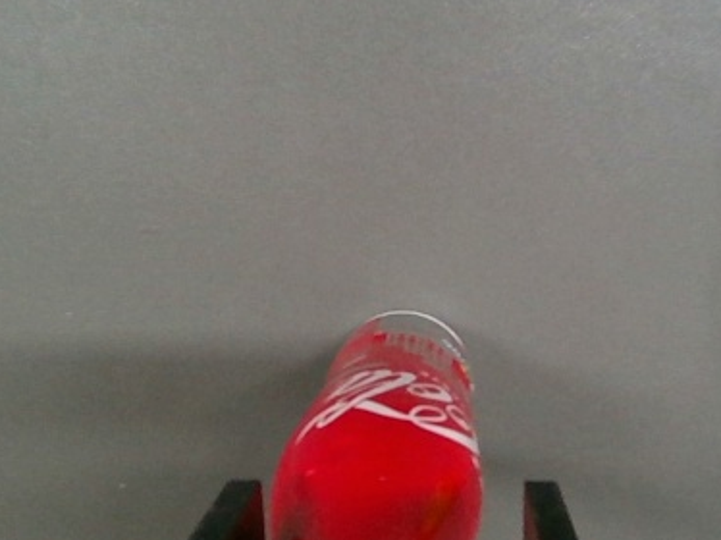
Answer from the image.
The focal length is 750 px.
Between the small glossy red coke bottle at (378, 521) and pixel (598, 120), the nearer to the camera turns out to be the small glossy red coke bottle at (378, 521).
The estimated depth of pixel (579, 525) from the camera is 29 centimeters.
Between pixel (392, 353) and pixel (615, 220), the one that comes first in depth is pixel (392, 353).
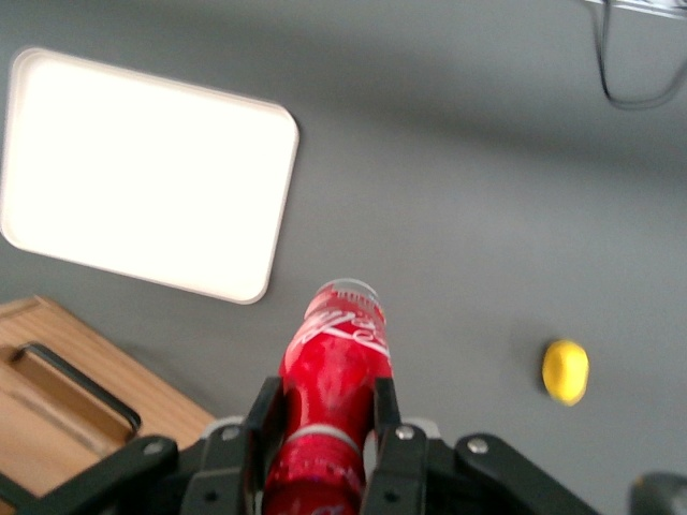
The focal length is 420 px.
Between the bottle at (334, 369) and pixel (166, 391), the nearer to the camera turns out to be the bottle at (334, 369).
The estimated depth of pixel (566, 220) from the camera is 56 centimeters.
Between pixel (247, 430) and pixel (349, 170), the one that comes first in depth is pixel (247, 430).
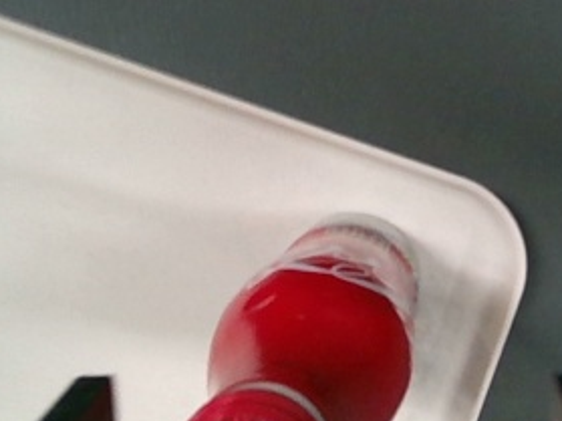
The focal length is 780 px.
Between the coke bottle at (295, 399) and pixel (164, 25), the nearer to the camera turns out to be the coke bottle at (295, 399).
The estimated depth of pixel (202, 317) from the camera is 34 centimeters.
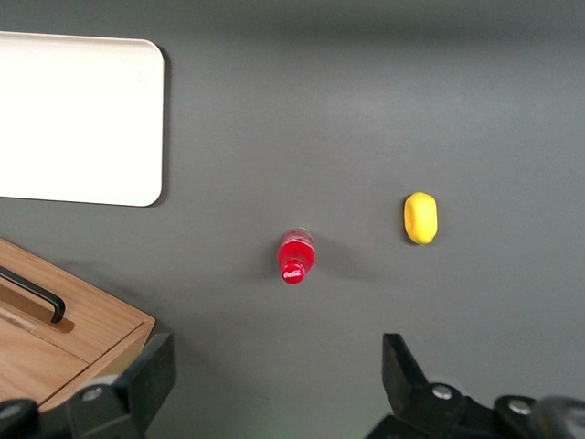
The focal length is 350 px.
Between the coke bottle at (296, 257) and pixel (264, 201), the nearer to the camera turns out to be the coke bottle at (296, 257).
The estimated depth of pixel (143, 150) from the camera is 59 centimeters.
